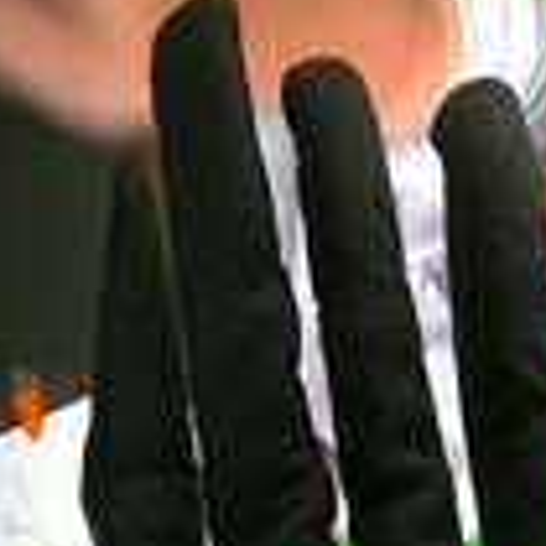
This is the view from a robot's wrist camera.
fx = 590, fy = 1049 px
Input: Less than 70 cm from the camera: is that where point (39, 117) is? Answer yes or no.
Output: yes
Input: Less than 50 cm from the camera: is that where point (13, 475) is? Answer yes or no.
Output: yes
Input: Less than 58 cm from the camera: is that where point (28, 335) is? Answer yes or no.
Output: yes
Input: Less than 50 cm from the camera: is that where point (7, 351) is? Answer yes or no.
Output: yes
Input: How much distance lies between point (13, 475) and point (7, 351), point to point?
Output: approx 0.029 m
